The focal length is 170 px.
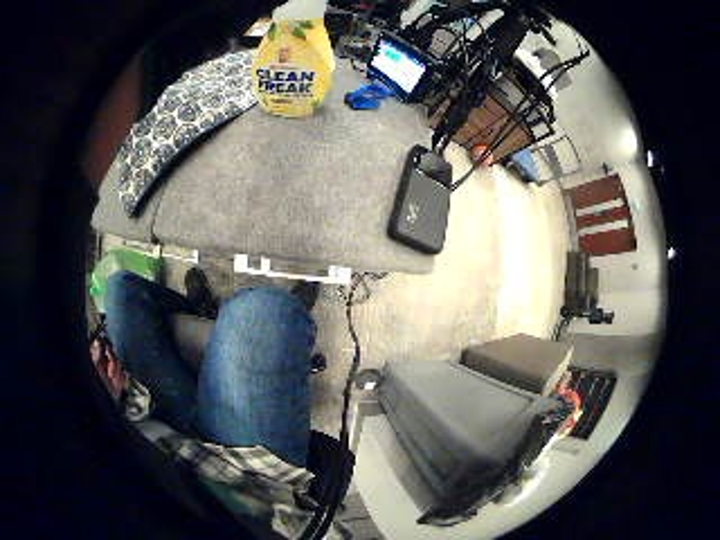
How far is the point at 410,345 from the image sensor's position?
2.671 feet

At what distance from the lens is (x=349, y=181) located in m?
0.193

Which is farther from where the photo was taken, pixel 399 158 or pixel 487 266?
pixel 487 266

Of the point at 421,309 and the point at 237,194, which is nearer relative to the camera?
the point at 237,194

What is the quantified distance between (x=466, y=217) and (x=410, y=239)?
1103 mm

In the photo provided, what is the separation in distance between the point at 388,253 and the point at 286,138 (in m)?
0.196

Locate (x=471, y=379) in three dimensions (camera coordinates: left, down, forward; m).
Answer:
(-0.497, 0.559, 0.603)

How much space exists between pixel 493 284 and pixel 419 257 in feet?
3.854

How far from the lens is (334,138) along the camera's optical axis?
19.2 cm

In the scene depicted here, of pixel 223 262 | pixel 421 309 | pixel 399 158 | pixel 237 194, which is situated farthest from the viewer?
pixel 421 309

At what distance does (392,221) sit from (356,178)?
70 millimetres

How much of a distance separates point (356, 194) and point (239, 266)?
162 mm

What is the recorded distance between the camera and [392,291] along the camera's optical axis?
2.749 feet

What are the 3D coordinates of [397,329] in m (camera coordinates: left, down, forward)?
(-0.160, 0.351, 0.812)

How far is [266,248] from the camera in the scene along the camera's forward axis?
0.525ft

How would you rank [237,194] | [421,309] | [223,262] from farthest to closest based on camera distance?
[421,309] > [223,262] > [237,194]

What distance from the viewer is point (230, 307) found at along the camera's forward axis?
0.178 m

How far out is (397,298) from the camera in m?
0.837

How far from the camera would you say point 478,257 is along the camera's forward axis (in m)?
1.008

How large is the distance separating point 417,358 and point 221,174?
1.022m

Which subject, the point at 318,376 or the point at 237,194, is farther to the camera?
the point at 318,376

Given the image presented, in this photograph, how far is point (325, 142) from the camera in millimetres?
188

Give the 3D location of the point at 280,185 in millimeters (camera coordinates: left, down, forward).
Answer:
(96, -84, 169)
